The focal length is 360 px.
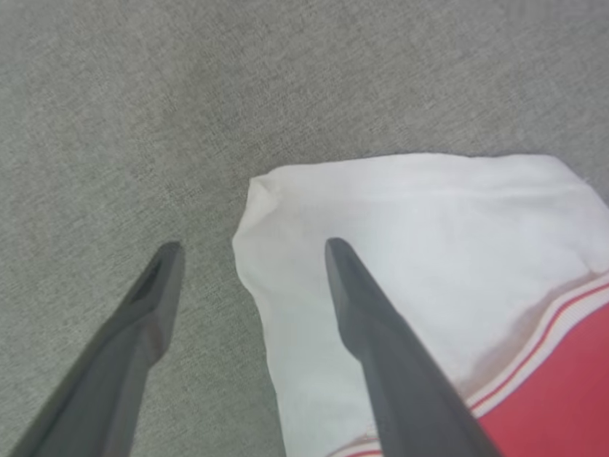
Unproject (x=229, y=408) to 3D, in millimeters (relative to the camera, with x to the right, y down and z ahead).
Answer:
(-33, 79, 154)

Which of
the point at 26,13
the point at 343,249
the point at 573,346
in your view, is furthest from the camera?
the point at 573,346

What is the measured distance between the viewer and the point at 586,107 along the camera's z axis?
0.15 m

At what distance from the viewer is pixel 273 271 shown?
14.9cm

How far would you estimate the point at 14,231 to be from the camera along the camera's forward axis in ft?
0.46

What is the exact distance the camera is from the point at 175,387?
0.15 m

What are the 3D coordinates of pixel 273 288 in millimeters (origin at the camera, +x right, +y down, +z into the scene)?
(-13, 25, 150)

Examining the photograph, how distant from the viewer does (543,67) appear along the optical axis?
0.495 feet

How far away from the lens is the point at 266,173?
0.14 m

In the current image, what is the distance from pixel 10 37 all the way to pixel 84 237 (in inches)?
3.67

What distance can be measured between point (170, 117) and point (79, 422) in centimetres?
11.7

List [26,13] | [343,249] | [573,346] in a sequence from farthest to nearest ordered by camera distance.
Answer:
1. [573,346]
2. [26,13]
3. [343,249]

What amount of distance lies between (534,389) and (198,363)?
149 mm

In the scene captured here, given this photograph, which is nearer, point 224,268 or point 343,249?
point 343,249

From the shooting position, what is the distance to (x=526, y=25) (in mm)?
149

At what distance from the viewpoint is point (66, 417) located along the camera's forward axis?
0.189 ft

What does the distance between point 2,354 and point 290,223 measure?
0.464ft

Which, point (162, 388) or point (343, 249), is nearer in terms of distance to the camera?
point (343, 249)

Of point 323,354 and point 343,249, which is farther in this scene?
point 323,354

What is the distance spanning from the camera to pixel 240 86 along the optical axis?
14.3 centimetres

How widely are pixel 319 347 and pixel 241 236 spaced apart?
0.06 metres

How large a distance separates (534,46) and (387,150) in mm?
74

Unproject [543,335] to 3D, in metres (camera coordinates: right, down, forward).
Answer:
(0.105, 0.047, 0.163)
